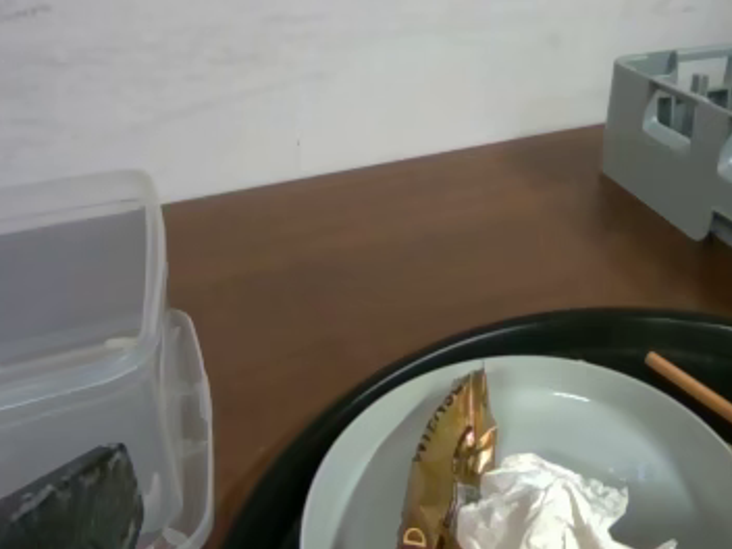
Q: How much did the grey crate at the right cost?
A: I can't tell its price from the photo.
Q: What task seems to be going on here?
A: Clearing up a used table
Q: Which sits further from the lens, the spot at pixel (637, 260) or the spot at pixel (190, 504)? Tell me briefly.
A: The spot at pixel (637, 260), by depth.
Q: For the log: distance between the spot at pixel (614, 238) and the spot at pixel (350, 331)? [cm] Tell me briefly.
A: approx 22.0 cm
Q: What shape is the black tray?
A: Round
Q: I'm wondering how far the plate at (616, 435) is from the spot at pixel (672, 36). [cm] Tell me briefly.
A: 54.5 cm or so.
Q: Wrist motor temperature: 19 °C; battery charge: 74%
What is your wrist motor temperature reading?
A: My wrist motor temperature reads 19 °C.
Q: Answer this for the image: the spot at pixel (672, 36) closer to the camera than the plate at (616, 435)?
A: nope
